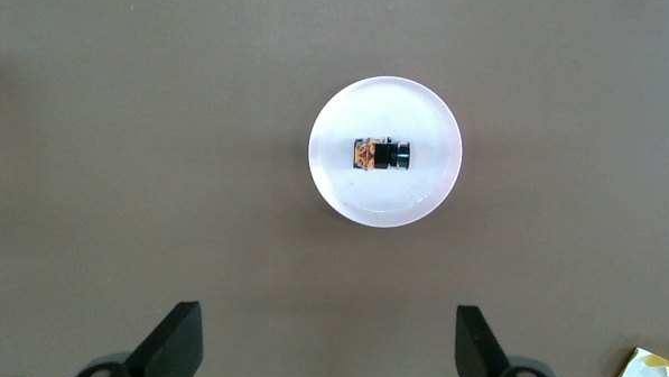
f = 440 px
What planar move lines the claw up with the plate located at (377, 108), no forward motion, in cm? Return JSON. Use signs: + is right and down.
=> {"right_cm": 3.3, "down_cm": -7.7}
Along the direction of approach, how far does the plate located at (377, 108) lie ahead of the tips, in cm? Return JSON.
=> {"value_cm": 37.2}
